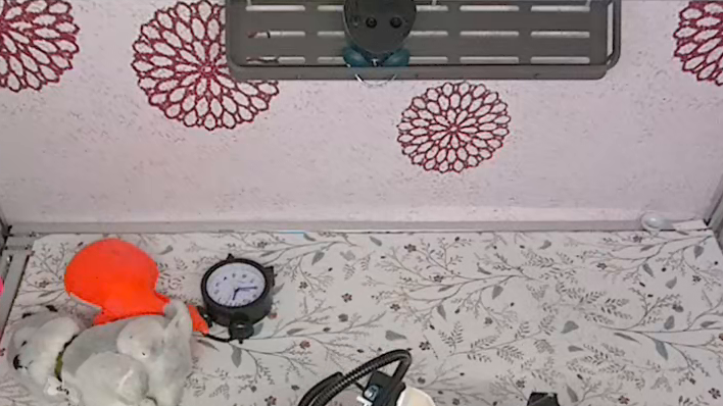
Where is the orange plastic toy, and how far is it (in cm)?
(118, 276), 108.1 cm
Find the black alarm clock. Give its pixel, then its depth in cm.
(238, 292), 111.9 cm
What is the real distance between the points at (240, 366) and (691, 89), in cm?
76.0
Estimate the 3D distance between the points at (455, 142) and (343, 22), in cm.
33.5
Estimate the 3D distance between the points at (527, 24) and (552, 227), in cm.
40.1
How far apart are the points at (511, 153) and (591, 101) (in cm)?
13.8
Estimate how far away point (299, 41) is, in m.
0.960
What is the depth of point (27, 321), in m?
1.017
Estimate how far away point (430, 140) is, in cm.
116.9
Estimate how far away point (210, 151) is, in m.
1.173
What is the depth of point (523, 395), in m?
1.041
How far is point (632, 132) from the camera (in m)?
1.157
